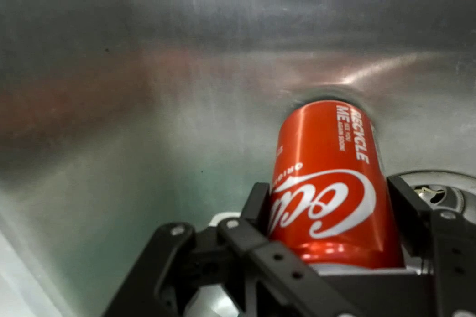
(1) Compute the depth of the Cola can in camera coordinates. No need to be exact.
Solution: The Cola can sits about 152 millimeters away.
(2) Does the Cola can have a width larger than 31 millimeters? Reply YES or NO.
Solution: YES
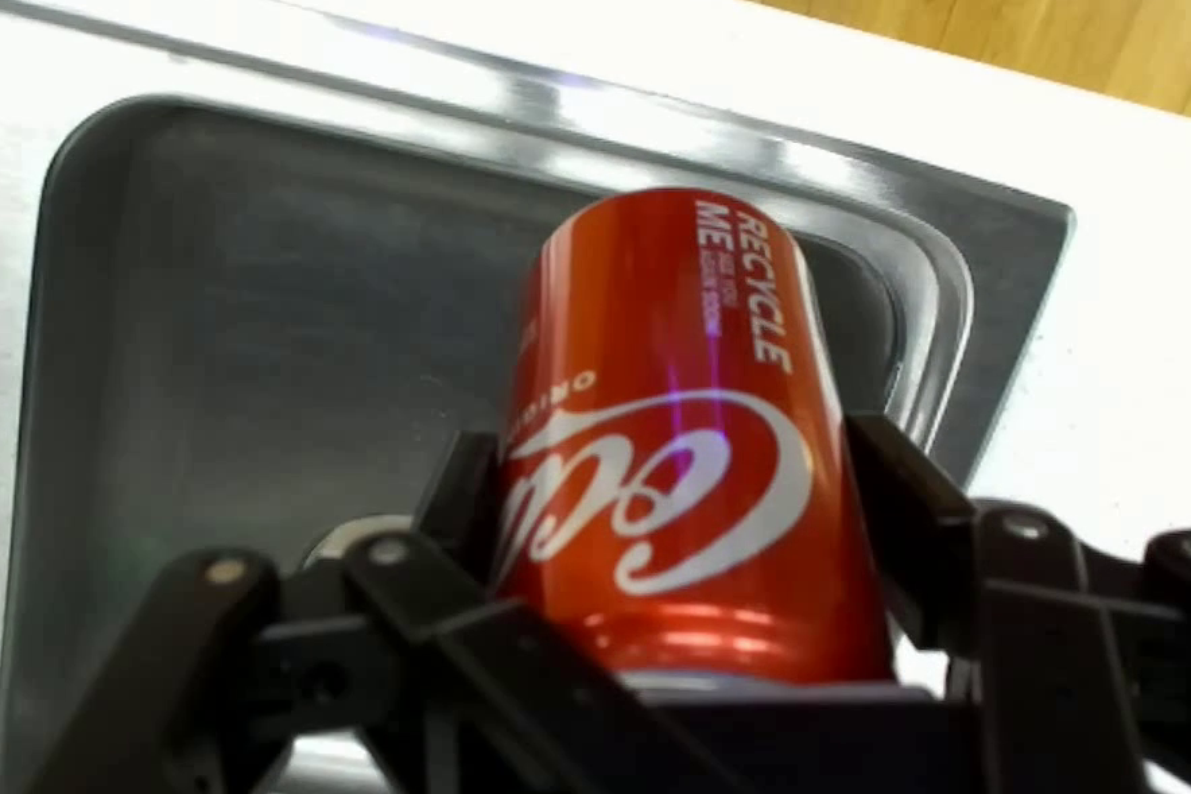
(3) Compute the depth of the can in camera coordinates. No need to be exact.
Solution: The can sits about 141 millimeters away.
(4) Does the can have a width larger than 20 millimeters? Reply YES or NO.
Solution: YES
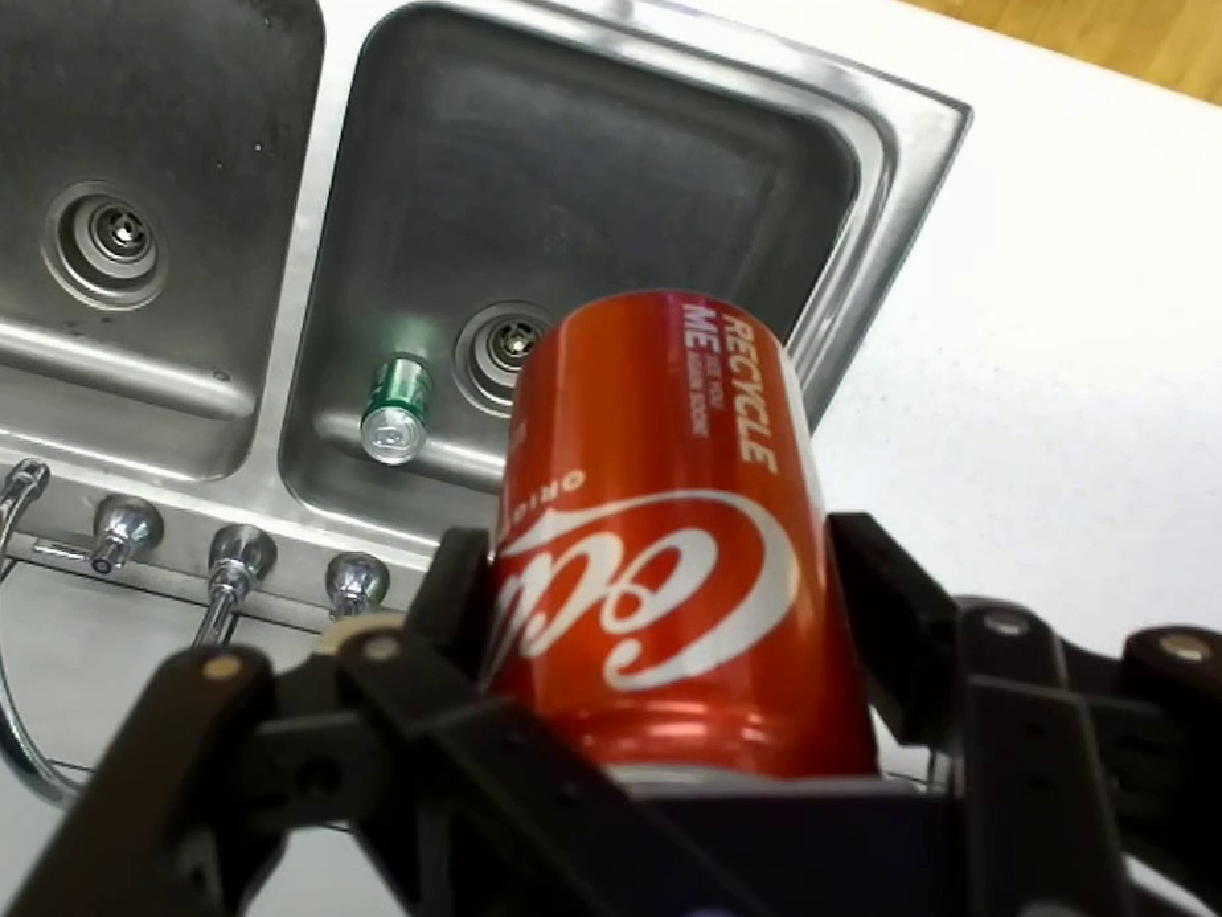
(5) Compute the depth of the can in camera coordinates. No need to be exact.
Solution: The can sits about 137 millimeters away.
